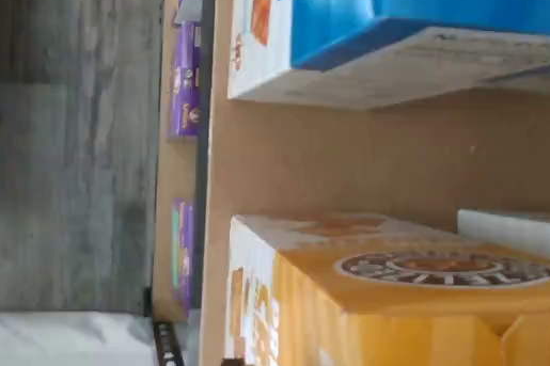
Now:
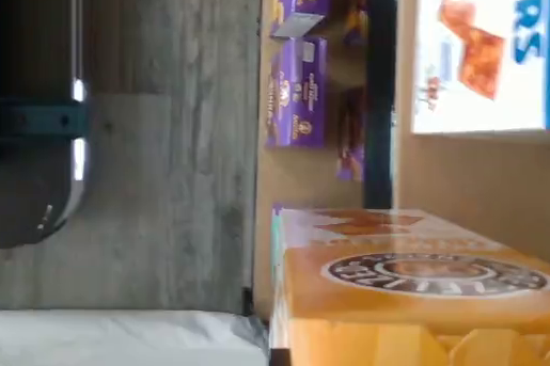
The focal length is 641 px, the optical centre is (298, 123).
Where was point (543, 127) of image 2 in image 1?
[289, 67]
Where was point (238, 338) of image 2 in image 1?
[133, 340]
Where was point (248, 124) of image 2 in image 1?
[151, 116]
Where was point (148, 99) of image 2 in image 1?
[42, 89]
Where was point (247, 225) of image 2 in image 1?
[149, 222]
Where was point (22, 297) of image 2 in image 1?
out of view
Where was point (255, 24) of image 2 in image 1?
[158, 11]
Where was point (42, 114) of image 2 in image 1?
out of view
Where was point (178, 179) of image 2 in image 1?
[74, 174]
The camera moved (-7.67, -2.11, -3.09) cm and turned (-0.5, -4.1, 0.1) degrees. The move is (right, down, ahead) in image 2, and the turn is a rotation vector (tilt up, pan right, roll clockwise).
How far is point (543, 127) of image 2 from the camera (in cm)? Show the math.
Same point in image 1: (289, 67)
Lens distortion: small
With the camera's turn undone = (289, 67) rotated by (0.5, 4.1, -0.1) degrees = (335, 61)
Disparity in x = 335 - 543 = -208 px
Pixels from centre = 335 - 298 = 37 px
Depth = (focal length * move right - pixels from centre * move ahead) / disparity = (641 * (-7.67) - 37 * (-3.09)) / (-208) = (-4916.47 - (-114.33)) / (-208) = -4802.14 / (-208) = 23.1 cm
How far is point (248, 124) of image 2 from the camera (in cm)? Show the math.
Same point in image 1: (151, 116)
Lens distortion: small
With the camera's turn undone = (151, 116) rotated by (0.5, 4.1, -0.1) degrees = (199, 111)
Disparity in x = 199 - 248 = -49 px
Pixels from centre = 199 - 298 = -99 px
Depth = (focal length * move right - pixels from centre * move ahead) / disparity = (641 * (-7.67) - (-99) * (-3.09)) / (-49) = (-4916.47 - 305.91) / (-49) = -5222.38 / (-49) = 106.6 cm
